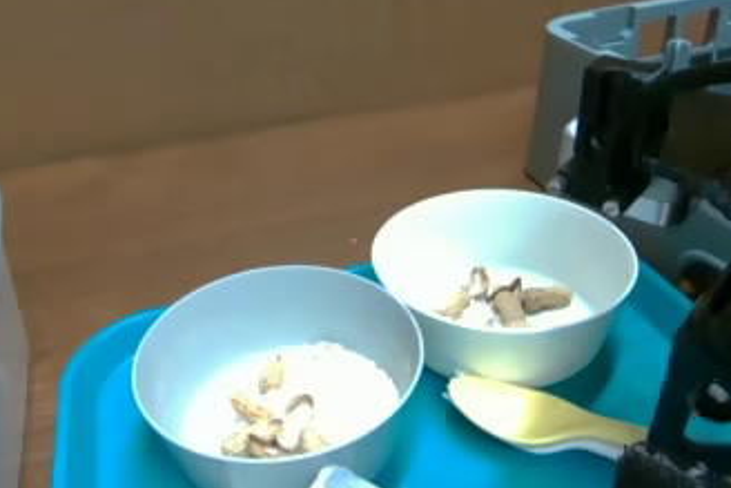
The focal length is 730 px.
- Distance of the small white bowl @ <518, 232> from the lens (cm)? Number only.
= 39.8
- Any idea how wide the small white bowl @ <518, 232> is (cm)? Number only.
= 11.9
